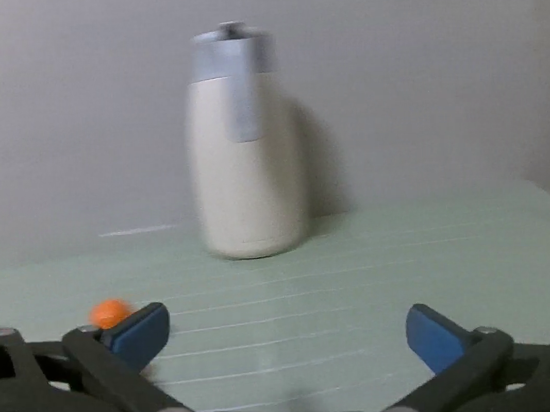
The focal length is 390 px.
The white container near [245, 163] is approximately 0.128 m in width.
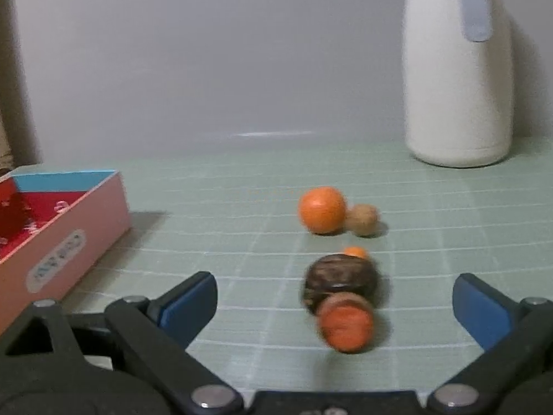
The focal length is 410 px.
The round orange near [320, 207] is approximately 0.039 m in width.
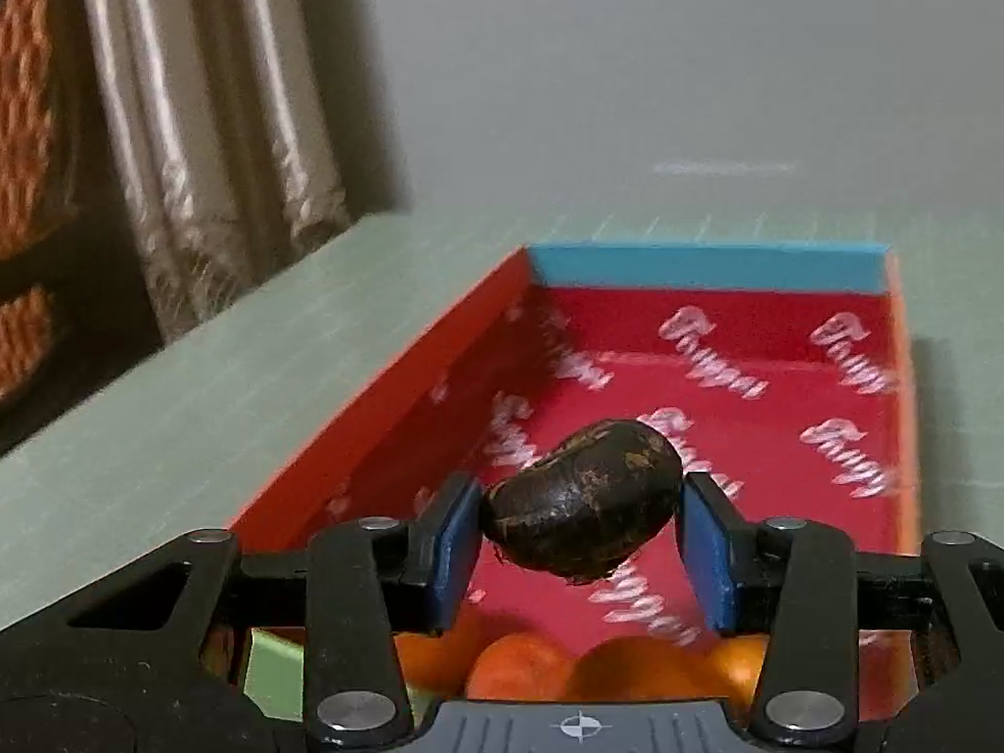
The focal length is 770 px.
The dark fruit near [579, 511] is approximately 0.025 m in width.
